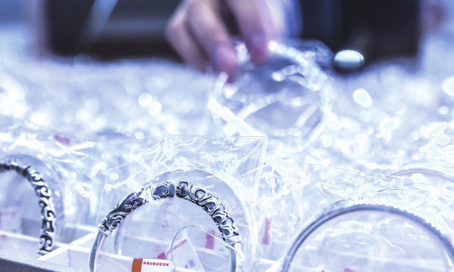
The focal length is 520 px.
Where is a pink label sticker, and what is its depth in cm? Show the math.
Location: (267, 231)
Edges: (265, 244), (268, 217)
Size in the image = √((268 - 265)² + (244 - 217)²) = 27 px
Physical size ≈ 1.4 cm
Depth = focal length × physical size / size in the image = 520 × 1.4 / 27 = 27.0 cm
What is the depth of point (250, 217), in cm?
24.6
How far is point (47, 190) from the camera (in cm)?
27.3
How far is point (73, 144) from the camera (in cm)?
31.2
